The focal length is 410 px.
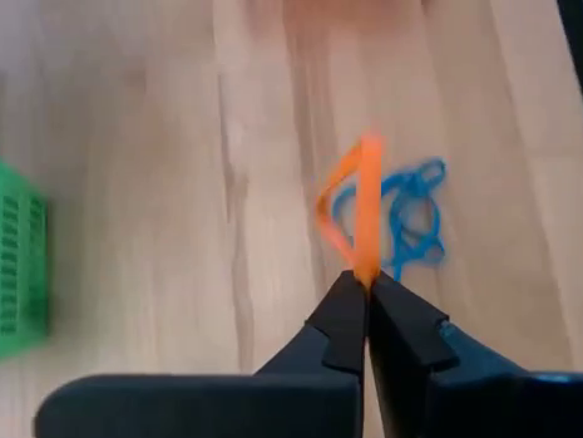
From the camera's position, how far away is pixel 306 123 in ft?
0.841

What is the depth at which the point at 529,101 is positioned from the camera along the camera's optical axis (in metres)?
0.246

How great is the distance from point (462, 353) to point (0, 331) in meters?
0.214

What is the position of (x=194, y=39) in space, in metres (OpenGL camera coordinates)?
(-0.064, 0.119, -0.276)

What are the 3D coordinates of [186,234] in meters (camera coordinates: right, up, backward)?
(-0.062, -0.009, -0.248)

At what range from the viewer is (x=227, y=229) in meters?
0.247

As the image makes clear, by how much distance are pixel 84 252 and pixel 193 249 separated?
66mm

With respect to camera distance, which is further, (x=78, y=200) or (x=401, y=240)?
(x=78, y=200)

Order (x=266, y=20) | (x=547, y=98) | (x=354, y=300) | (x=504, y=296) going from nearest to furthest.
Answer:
(x=354, y=300)
(x=504, y=296)
(x=547, y=98)
(x=266, y=20)

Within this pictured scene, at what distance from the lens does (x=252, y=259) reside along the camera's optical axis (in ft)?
0.792

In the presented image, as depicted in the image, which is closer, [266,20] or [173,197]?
[173,197]

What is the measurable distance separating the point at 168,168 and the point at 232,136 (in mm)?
44

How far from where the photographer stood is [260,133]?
25.8cm

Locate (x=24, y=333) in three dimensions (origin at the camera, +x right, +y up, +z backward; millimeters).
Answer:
(-137, -59, -217)

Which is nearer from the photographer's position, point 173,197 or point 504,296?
point 504,296

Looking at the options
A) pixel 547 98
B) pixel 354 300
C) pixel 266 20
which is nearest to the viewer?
pixel 354 300

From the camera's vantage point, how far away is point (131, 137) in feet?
0.871

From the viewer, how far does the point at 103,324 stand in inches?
9.51

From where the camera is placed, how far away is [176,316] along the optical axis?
238 millimetres

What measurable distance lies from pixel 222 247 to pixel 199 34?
0.145m

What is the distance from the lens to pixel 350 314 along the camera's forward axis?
0.253 feet

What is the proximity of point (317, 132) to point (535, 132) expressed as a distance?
0.447 feet

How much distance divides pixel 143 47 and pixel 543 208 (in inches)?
10.84
